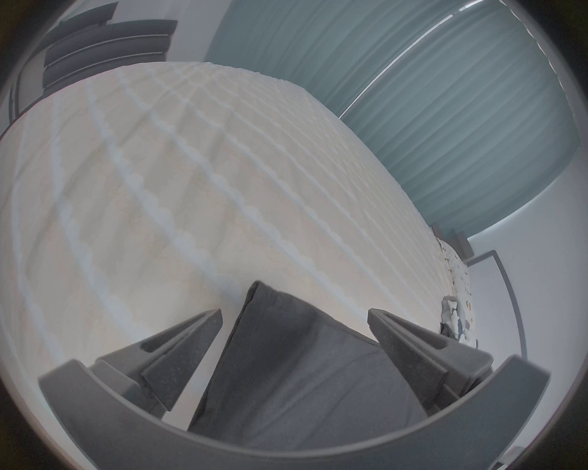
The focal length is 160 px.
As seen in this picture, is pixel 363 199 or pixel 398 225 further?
pixel 398 225

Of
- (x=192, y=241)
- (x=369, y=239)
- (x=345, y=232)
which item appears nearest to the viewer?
(x=192, y=241)

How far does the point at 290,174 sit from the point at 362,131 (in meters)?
1.253

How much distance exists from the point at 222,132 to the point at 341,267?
278 mm

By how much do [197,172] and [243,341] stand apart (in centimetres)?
18.0

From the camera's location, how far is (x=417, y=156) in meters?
1.006

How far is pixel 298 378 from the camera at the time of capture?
0.113 meters

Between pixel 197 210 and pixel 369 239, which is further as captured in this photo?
pixel 369 239

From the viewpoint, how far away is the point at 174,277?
0.107m

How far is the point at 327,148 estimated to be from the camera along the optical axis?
0.421 meters

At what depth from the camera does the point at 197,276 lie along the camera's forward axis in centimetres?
11.9

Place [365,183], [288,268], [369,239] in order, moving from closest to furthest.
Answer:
[288,268]
[369,239]
[365,183]

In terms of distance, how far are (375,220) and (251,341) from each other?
37.6cm

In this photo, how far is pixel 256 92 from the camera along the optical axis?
37.8cm

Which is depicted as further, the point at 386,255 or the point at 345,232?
the point at 386,255

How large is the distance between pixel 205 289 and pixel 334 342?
140mm

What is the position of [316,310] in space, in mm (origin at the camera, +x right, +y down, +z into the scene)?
(24, 78, 155)

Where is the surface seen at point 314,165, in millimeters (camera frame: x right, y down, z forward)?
(45, -151, 322)

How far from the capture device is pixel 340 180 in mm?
360

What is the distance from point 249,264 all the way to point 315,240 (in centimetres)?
10.2

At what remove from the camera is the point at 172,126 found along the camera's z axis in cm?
16.2

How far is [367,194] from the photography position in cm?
43.5

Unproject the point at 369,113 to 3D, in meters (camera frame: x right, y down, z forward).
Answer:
(0.593, -0.953, 0.978)
